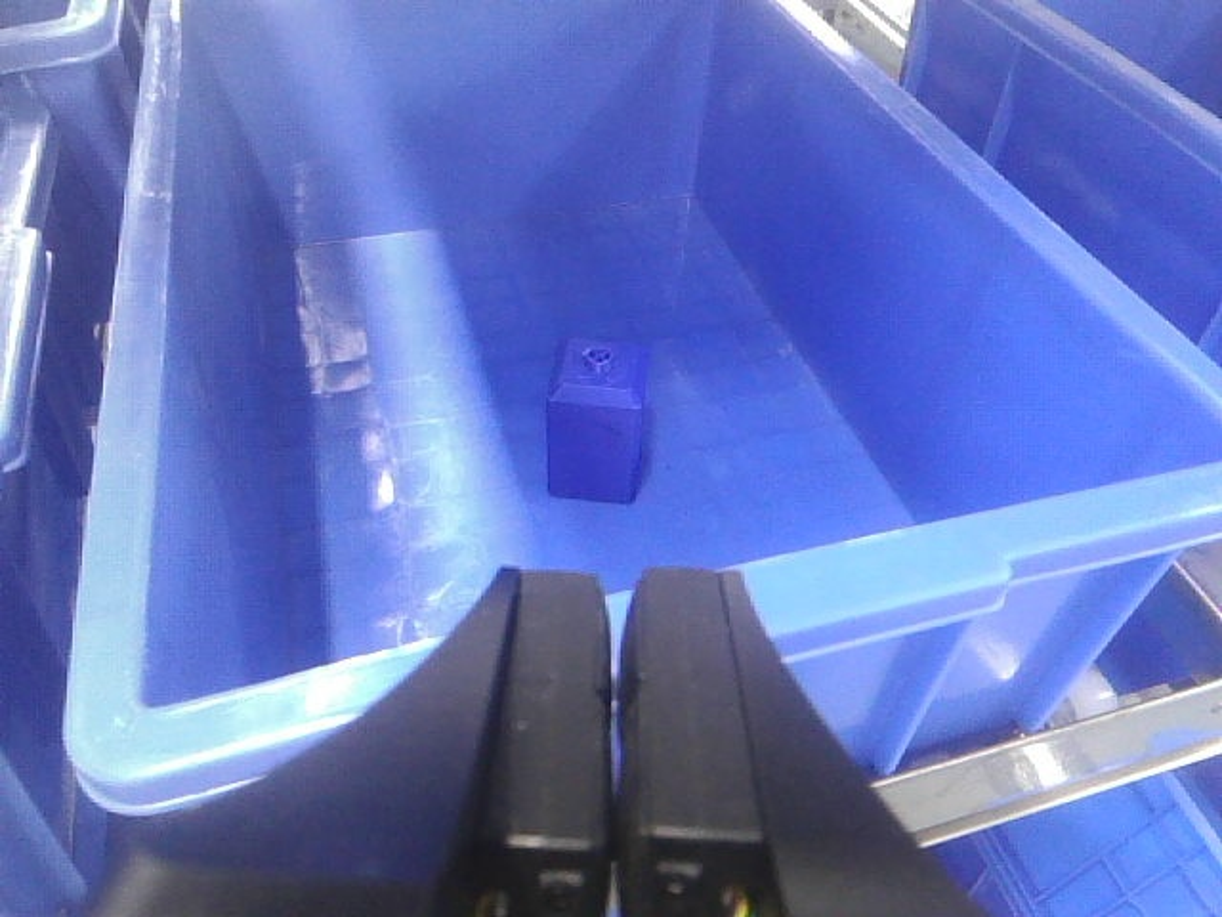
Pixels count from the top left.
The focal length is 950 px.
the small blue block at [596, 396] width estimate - 4.4 cm.
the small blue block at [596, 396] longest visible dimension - 8.1 cm.
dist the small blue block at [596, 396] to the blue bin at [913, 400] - 15.3 cm.
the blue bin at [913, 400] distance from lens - 45.4 cm.
